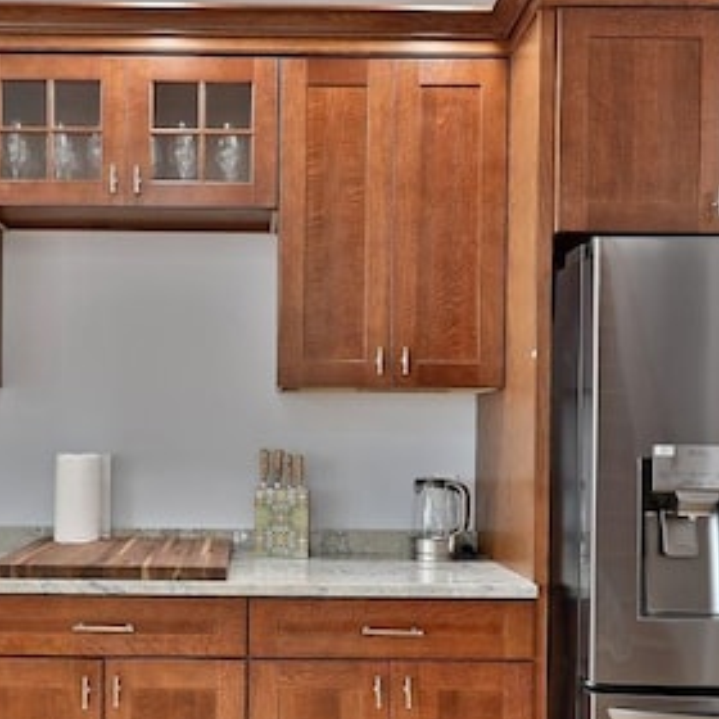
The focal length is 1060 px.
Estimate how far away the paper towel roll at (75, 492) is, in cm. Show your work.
Opposite edges: (79, 452), (78, 544)
Physical span ≈ 28.8 cm
Span in pixels = √((79 - 78)² + (544 - 452)²) = 92 px
Depth = focal length · physical span / span in pixels = 1060 · 28.8 / 92 = 331.8 cm
